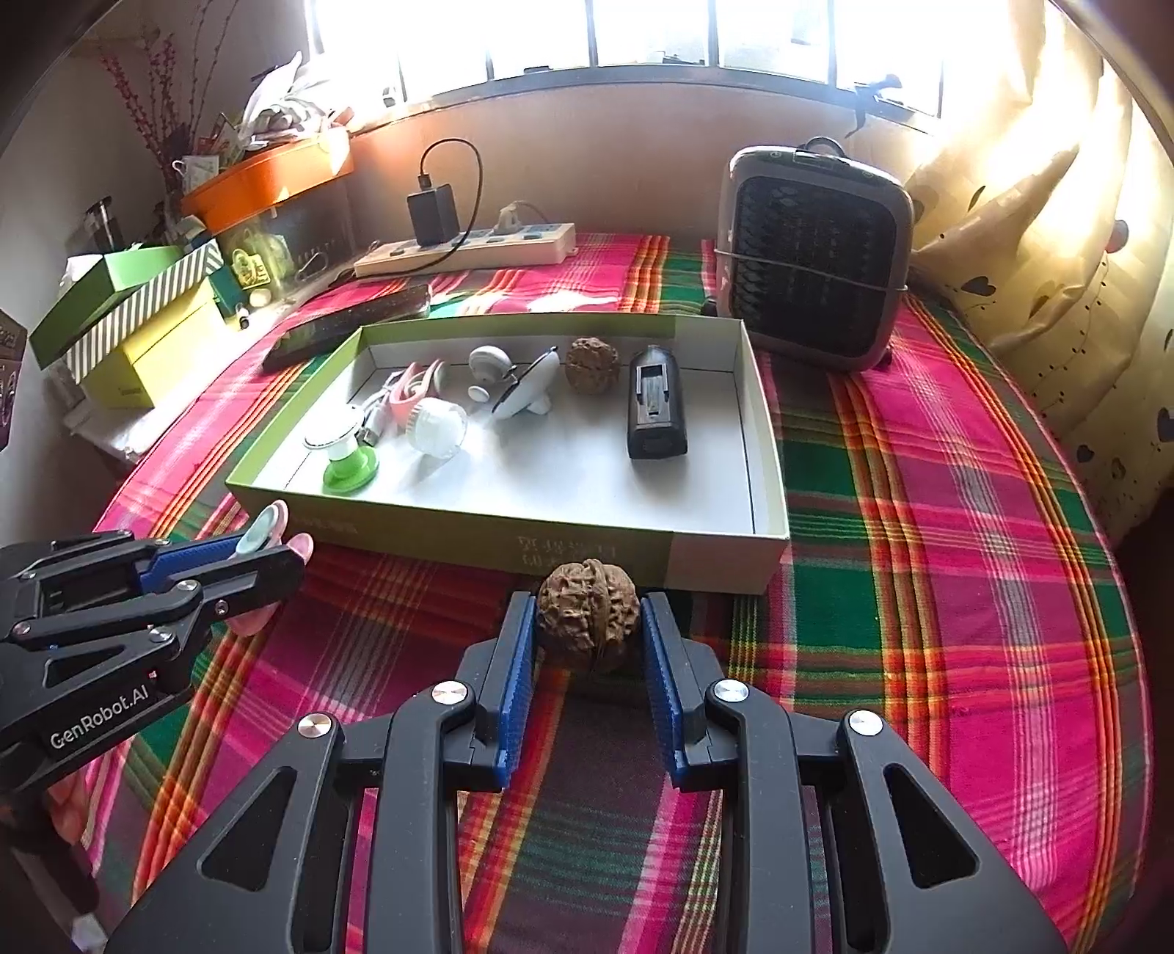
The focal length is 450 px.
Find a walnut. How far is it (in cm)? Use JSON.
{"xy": [588, 607], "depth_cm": 10.8}
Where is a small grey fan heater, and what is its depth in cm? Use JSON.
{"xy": [813, 230], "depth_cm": 19.4}
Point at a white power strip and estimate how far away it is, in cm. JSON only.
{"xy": [548, 243], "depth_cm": 38.7}
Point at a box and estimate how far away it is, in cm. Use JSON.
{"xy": [532, 494], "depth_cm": 19.6}
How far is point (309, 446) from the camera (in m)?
0.183
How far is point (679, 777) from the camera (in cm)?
6.6
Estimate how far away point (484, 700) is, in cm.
7.7
